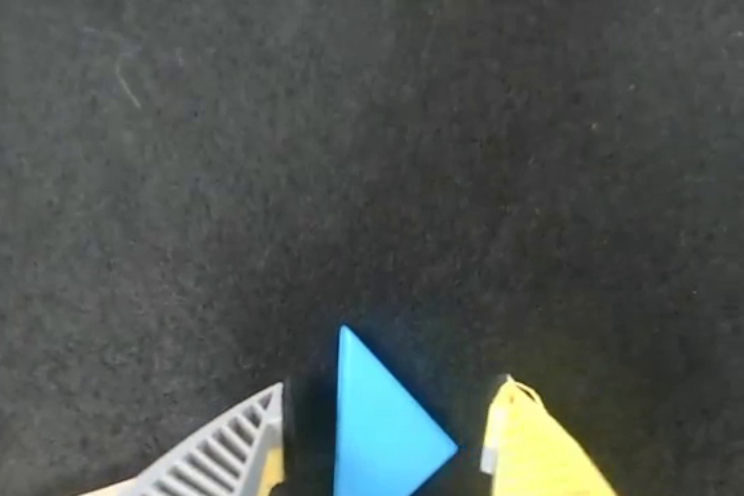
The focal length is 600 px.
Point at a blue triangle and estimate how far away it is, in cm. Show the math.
Pixel: (390, 443)
Opposite edges: (336, 443), (457, 448)
Size in the image = √((457 - 336)² + (448 - 443)²) = 121 px
Physical size ≈ 2.5 cm
Depth = focal length × physical size / size in the image = 600 × 2.5 / 121 = 12.4 cm
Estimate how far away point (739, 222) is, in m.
0.12
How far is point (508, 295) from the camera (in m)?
0.12
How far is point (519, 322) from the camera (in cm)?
12.4
